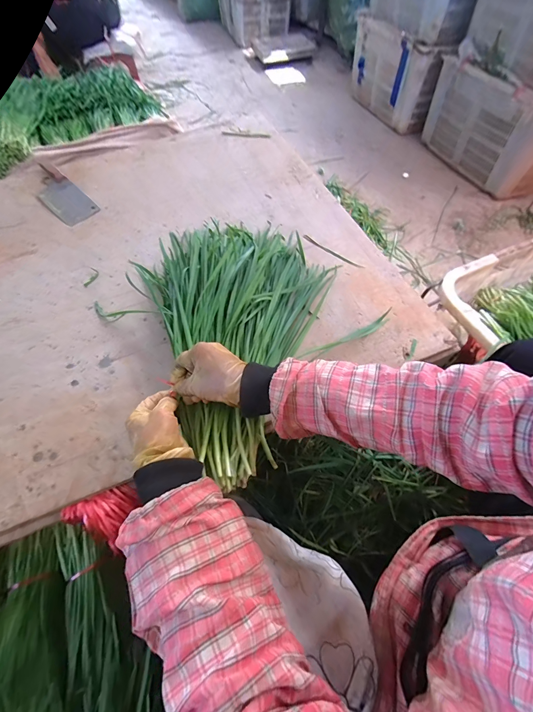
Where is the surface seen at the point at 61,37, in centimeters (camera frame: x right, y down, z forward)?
(-96.5, -149.9, 144.3)

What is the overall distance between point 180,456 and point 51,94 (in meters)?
1.654

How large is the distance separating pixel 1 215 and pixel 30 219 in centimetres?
8.2

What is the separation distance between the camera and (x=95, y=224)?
702 millimetres

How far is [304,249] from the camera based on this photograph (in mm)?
642

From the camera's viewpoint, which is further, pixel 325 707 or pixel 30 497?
pixel 30 497

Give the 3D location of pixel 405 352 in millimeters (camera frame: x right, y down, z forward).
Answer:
(233, -6, 514)

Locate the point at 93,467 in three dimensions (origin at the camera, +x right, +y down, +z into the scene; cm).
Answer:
(-24.7, 15.9, 43.7)

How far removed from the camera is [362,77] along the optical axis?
1659mm

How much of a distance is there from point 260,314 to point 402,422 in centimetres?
27.7

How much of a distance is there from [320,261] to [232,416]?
0.389 meters

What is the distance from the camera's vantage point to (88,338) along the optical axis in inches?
21.63

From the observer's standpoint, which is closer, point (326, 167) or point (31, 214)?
point (31, 214)

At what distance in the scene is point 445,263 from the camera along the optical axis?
113.1cm

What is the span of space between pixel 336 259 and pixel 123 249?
45.8 centimetres

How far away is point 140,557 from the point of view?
27.1 centimetres

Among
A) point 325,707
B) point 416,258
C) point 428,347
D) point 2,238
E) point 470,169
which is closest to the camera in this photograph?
point 325,707

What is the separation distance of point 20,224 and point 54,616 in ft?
2.606

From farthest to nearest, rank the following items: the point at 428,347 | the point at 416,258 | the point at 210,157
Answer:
the point at 416,258 > the point at 210,157 > the point at 428,347

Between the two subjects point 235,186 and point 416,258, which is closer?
point 235,186

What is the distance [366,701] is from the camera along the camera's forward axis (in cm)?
30.5

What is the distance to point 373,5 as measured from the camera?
145.3 cm

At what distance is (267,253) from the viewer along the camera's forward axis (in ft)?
2.001
